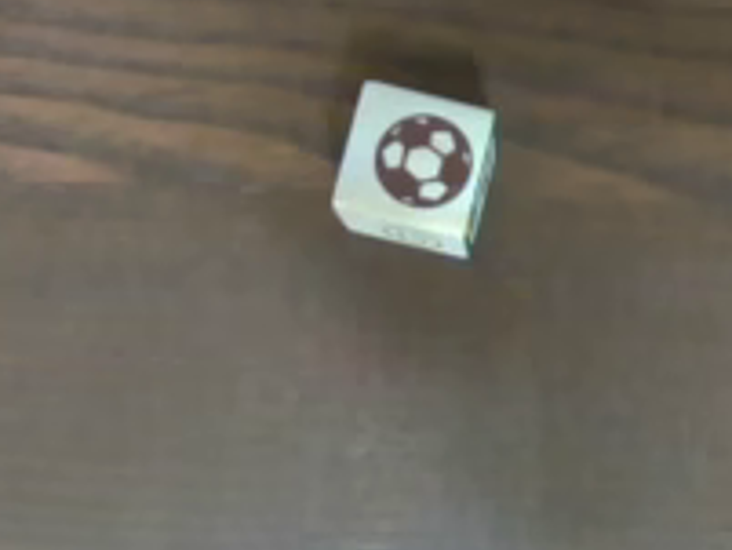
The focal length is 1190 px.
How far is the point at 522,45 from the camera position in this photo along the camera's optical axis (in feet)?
0.994

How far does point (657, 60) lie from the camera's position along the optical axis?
29.8cm

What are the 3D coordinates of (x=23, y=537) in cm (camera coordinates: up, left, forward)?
(-6.1, 7.6, 29.7)

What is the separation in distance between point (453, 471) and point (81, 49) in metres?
0.138

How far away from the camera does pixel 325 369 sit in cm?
29.5

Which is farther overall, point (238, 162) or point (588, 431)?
point (238, 162)

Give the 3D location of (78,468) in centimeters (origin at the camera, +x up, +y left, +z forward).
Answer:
(-4.5, 6.5, 29.9)

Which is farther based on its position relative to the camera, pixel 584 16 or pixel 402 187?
pixel 584 16

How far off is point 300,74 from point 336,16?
18mm

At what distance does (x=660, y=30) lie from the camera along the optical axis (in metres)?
0.299

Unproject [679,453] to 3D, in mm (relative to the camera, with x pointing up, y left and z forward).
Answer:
(-44, -76, 281)

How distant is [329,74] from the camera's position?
1.009 feet

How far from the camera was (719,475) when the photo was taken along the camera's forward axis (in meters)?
0.279

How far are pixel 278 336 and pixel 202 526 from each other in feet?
0.156

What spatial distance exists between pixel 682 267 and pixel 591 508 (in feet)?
0.209

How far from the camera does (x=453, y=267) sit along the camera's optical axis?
0.969 ft

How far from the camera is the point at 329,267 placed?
29.9 cm

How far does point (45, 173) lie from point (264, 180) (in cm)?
5.1

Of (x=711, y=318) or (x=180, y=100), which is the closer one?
(x=711, y=318)

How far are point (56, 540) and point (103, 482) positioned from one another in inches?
0.65

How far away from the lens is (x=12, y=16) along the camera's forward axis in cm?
32.0
